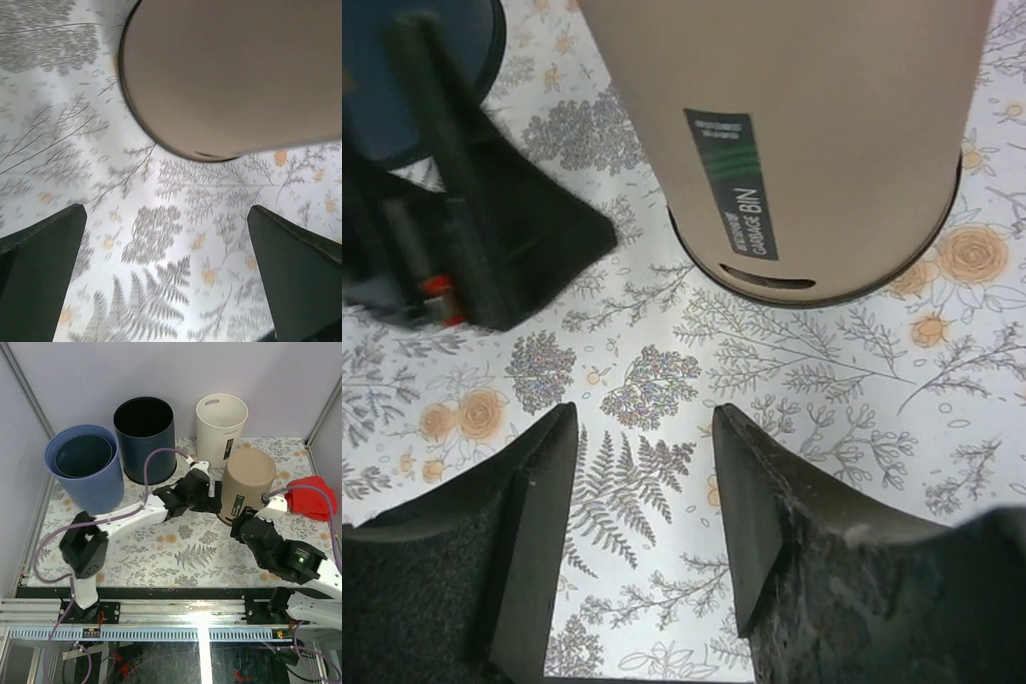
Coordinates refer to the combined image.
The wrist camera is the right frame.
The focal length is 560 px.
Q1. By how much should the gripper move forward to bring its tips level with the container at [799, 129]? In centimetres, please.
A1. About 11.5 cm.

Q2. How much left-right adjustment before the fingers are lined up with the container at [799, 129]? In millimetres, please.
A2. 57 mm right.

